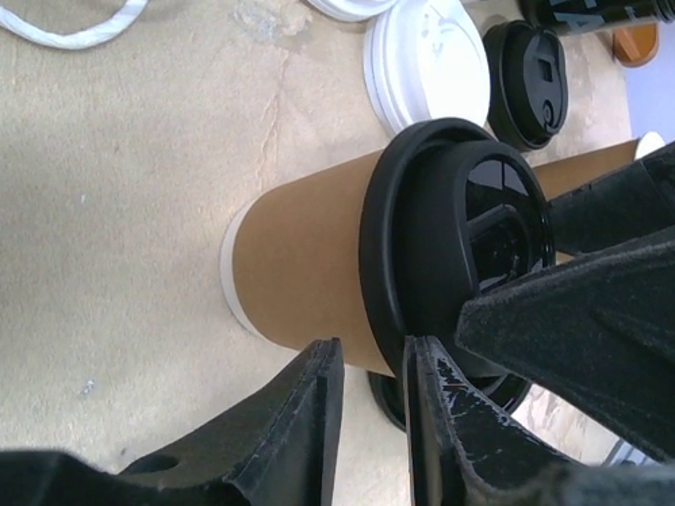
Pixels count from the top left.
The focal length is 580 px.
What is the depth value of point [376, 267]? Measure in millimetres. Point [376, 267] appears at a camera distance of 151 mm.
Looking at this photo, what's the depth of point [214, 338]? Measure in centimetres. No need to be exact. Point [214, 338] appears at a camera distance of 22 cm.
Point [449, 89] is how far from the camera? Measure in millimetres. Seen from the camera, point [449, 89] lies at a depth of 307 mm.
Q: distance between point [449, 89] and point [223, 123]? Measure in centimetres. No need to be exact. The segment joining point [449, 89] and point [223, 123] has a length of 13 cm.
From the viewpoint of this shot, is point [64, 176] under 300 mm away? yes
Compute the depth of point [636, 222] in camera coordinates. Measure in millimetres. From the viewpoint of this photo, point [636, 222] is 183 mm away.
